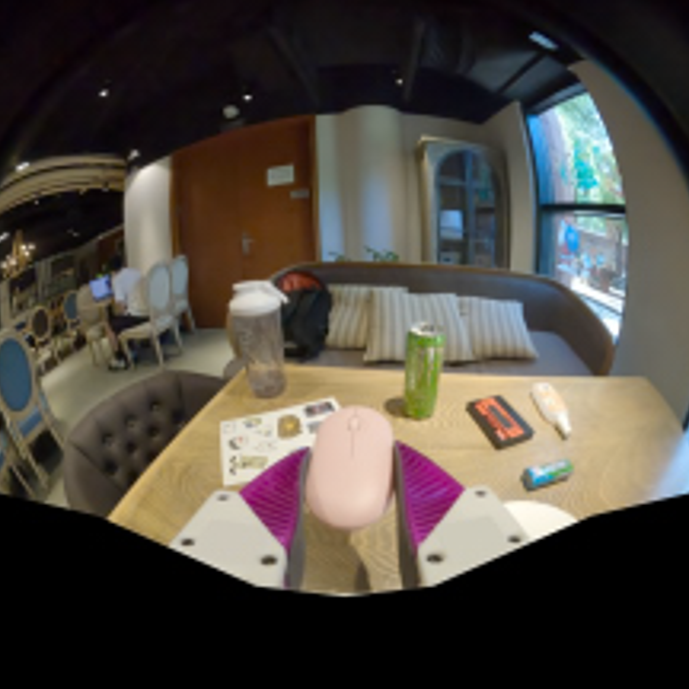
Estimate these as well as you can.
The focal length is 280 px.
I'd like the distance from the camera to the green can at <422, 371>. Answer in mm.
410 mm or so.
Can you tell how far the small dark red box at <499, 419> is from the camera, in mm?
Estimated at 395 mm.
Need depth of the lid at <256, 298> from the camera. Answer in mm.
It's 453 mm away.
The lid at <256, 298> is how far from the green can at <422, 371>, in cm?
My estimate is 29.5 cm.
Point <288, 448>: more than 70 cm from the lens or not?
No.
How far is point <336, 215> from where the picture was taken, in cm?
The depth is 273.4 cm.
